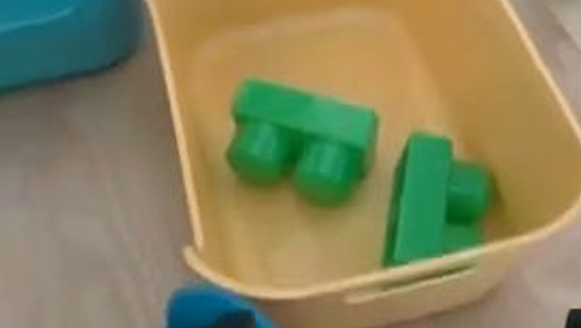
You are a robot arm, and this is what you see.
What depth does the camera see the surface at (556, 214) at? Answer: About 23.2 cm from the camera.
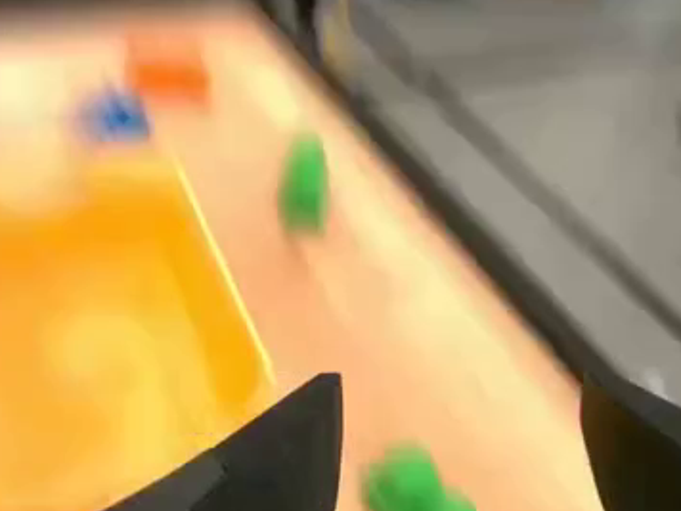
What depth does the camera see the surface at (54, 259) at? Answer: About 36.6 cm from the camera.
